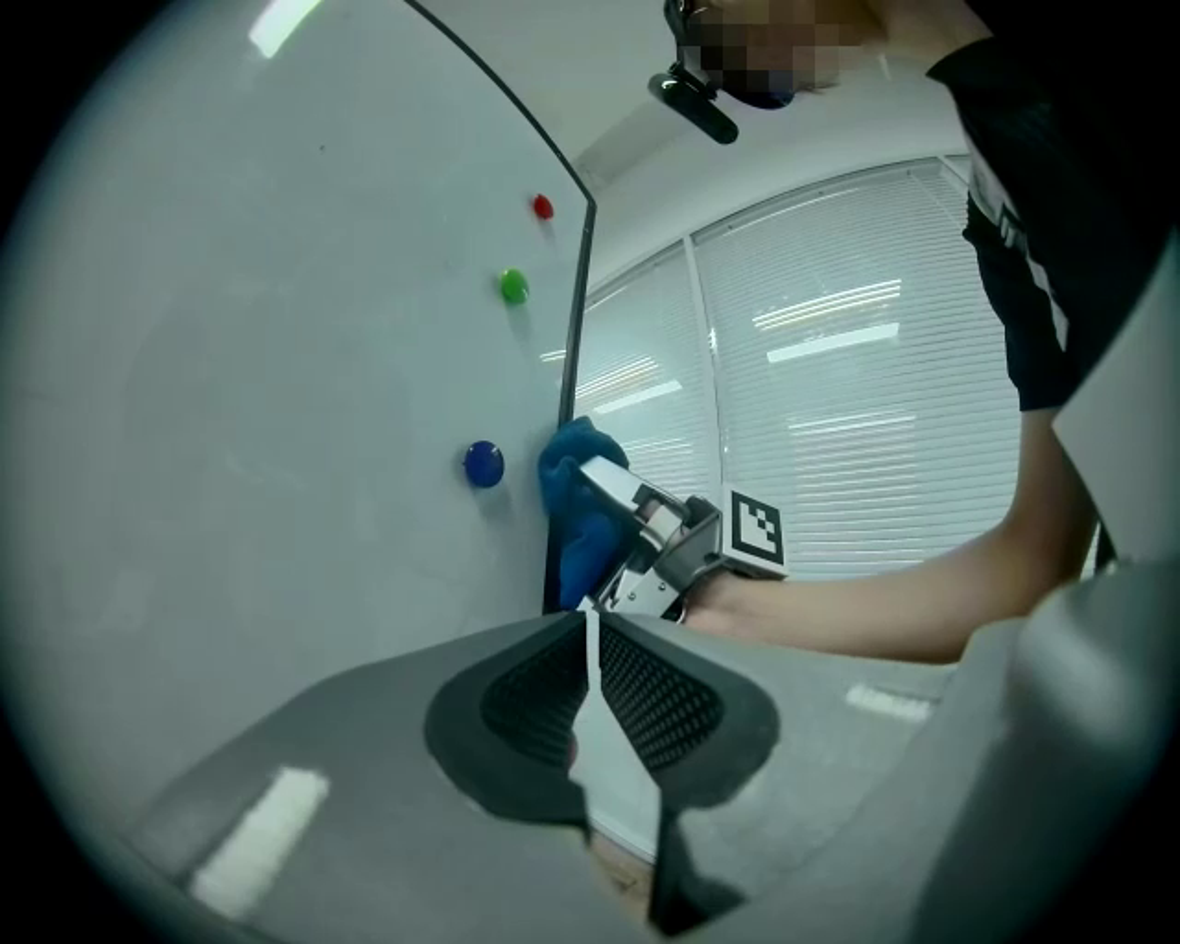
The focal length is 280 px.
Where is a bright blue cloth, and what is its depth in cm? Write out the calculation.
Position in the image: (592, 535)
Edge pixels: (583, 417), (583, 596)
Size in pixels = 596 - 417 = 179 px
Physical size ≈ 15.3 cm
Distance = focal length × physical size / size in pixels = 280 × 15.3 / 179 = 23.9 cm
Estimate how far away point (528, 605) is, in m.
0.214
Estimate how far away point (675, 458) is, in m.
0.797
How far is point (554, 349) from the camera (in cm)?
25.5
